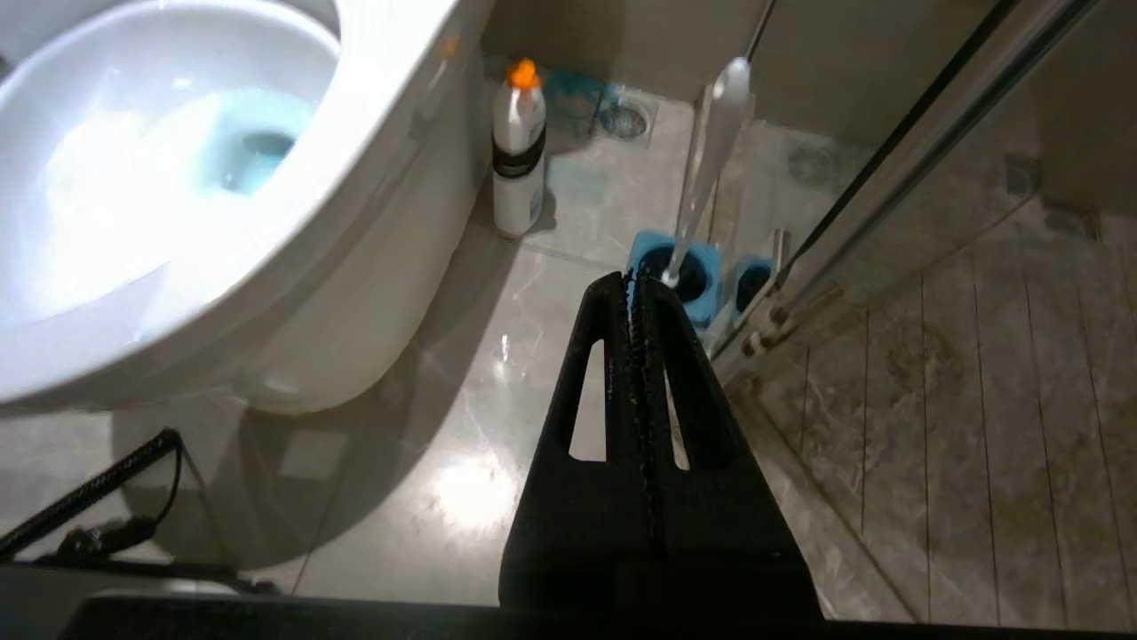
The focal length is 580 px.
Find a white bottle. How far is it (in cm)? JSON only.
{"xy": [519, 100], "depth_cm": 62.3}
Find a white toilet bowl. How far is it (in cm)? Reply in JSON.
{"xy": [246, 154], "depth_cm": 59.4}
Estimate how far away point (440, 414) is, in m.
0.722
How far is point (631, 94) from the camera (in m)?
0.988
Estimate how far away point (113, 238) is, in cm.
49.3
